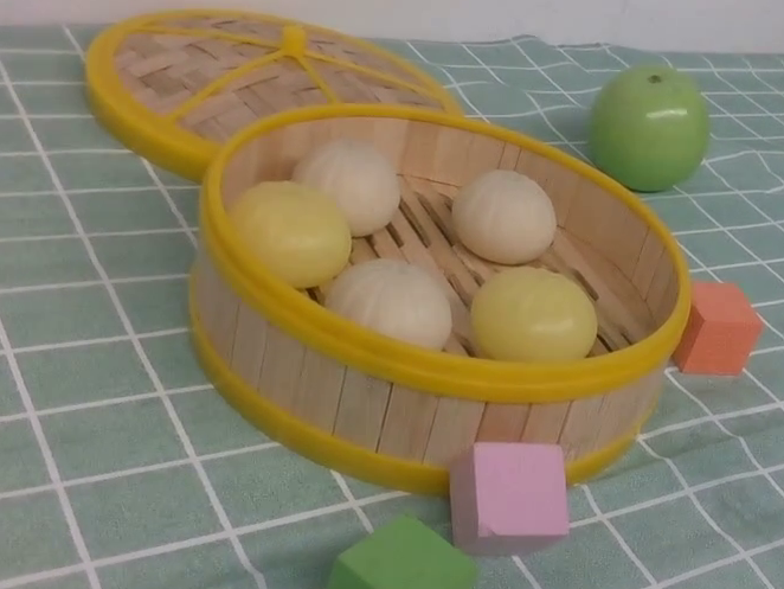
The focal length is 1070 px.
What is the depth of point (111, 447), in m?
0.38
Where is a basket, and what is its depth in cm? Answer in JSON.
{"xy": [376, 404], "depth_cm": 38.5}
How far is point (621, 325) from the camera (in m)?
0.50
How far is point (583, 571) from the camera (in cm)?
40.0
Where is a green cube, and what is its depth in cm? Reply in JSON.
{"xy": [402, 576], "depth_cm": 33.0}
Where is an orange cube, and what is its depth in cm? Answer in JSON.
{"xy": [723, 330], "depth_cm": 53.3}
